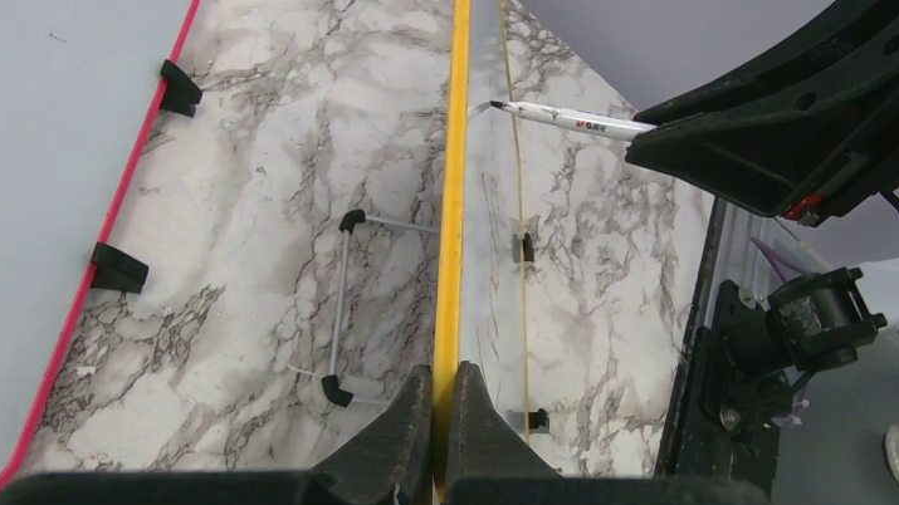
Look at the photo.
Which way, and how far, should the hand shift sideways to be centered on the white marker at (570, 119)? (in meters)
Something like 0.057 meters to the right.
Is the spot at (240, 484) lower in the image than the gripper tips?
Yes.
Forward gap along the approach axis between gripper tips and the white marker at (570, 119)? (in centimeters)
16.6 centimeters from the fingertips.
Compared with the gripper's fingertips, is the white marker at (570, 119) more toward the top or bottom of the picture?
The white marker at (570, 119) is nearer the top of the picture than the gripper's fingertips.
